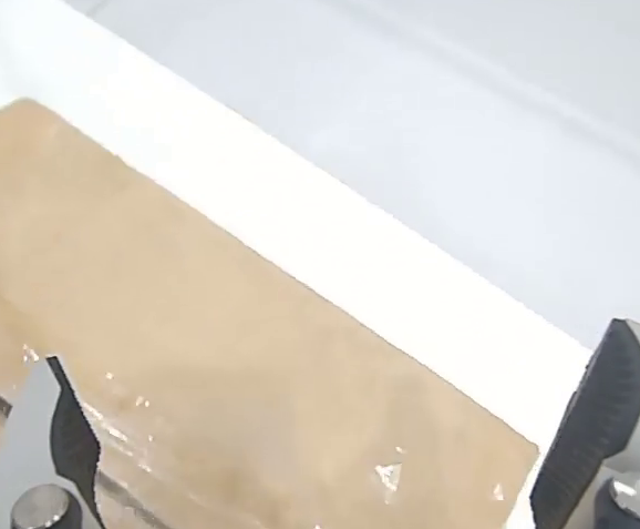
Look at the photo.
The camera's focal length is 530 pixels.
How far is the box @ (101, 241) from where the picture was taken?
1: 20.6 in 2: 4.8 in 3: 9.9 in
3
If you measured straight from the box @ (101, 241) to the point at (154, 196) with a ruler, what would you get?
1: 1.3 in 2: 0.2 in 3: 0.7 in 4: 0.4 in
1
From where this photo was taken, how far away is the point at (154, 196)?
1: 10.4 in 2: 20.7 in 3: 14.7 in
1
